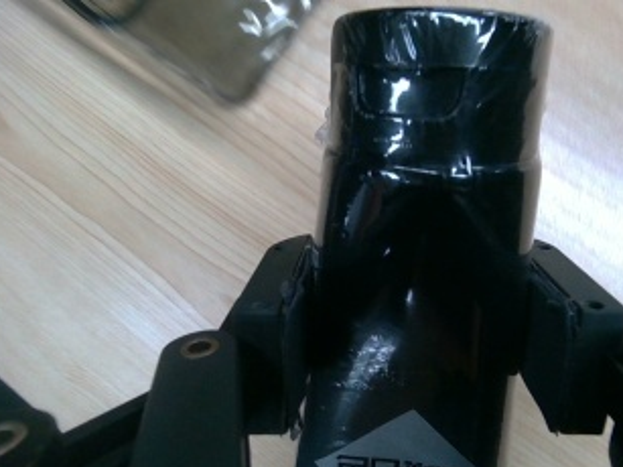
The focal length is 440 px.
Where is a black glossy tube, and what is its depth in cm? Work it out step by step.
Location: (423, 238)
Edges: (317, 242), (523, 260)
Size in the image = √((523 − 317)² + (260 − 242)²) = 207 px
Real size ≈ 3.6 cm
Depth = focal length × real size ÷ size in the image = 440 × 3.6 ÷ 207 = 7.7 cm
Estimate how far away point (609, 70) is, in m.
0.169
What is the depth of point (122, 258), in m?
0.200
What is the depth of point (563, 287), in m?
0.077
